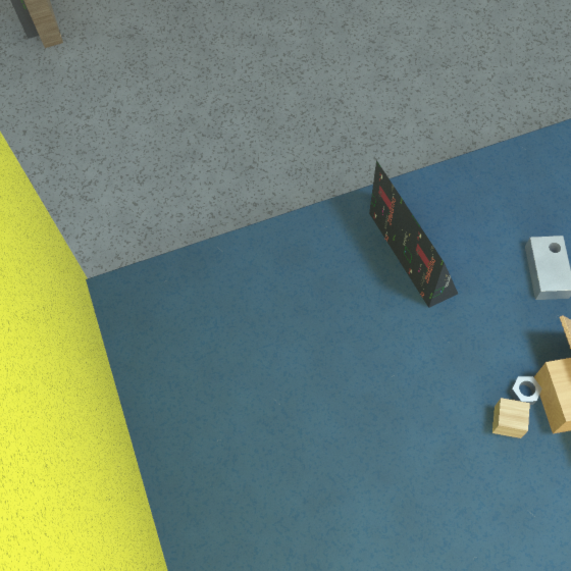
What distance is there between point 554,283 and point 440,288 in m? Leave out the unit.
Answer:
0.126
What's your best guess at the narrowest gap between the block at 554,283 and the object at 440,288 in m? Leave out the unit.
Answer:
0.081
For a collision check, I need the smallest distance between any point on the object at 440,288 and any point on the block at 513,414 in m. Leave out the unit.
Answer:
0.124
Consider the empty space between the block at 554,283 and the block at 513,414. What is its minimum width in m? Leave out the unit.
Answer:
0.127
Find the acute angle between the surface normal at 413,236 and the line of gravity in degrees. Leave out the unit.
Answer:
90
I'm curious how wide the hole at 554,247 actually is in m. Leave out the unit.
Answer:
0.013
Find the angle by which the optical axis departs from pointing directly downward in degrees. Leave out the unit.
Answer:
26
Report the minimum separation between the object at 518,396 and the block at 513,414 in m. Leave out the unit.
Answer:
0.006
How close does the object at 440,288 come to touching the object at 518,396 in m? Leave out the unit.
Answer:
0.111
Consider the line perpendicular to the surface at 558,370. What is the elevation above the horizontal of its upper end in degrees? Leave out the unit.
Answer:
90
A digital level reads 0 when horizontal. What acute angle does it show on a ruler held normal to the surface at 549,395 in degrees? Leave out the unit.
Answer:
0
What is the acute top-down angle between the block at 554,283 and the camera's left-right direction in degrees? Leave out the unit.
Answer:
88
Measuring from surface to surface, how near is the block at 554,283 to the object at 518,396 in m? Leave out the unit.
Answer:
0.093
